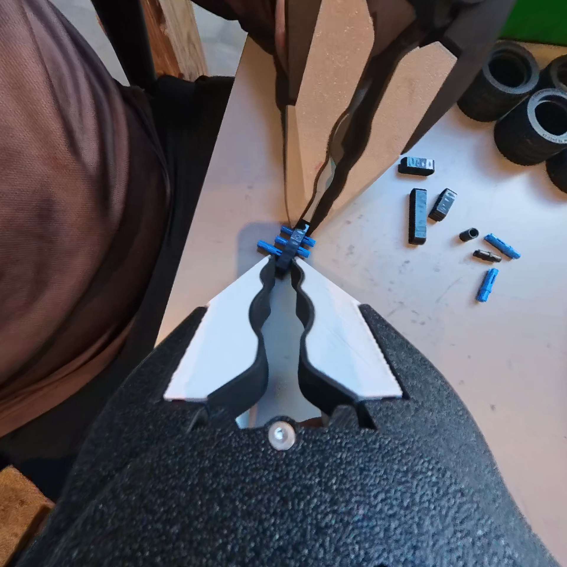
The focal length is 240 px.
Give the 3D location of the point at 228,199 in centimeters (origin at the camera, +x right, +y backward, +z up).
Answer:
(-3.7, -15.9, 5.6)

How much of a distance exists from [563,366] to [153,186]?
34.7 cm

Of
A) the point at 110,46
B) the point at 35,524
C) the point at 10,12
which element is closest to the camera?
the point at 10,12

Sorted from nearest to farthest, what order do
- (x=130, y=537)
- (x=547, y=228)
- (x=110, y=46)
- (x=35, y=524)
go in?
(x=130, y=537)
(x=547, y=228)
(x=35, y=524)
(x=110, y=46)

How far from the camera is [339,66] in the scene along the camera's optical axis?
0.100m

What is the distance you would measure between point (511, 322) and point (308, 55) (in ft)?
0.636

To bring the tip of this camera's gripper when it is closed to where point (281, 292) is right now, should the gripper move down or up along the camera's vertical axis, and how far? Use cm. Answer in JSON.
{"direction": "down", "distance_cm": 2.0}

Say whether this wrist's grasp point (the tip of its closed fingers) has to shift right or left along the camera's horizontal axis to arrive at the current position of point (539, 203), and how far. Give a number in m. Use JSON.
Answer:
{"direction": "right", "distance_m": 0.186}

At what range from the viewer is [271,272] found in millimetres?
130

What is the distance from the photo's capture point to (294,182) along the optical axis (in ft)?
0.428

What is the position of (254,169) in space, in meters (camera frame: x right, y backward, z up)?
(-0.020, -0.163, 0.078)

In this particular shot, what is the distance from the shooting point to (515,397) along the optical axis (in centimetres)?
15.0

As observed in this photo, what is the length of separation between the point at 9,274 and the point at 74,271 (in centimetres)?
2.9

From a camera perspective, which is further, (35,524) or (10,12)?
(35,524)

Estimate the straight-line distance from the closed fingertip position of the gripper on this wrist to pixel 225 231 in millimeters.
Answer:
43

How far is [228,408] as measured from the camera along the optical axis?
0.067 m

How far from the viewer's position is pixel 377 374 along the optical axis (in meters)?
0.069

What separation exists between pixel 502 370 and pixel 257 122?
9.18 inches

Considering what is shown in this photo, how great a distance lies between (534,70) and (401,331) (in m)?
0.199

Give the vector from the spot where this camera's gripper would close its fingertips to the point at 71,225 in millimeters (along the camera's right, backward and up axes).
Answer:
(-136, -1, 23)

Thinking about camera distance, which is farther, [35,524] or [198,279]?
[35,524]

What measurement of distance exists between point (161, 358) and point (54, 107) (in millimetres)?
174

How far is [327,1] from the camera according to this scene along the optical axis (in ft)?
0.291

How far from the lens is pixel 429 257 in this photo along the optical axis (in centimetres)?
16.2

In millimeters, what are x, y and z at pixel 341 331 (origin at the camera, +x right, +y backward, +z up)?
(20, -84, -17)

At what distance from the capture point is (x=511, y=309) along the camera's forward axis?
15.9cm

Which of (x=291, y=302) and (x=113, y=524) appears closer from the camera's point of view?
(x=113, y=524)
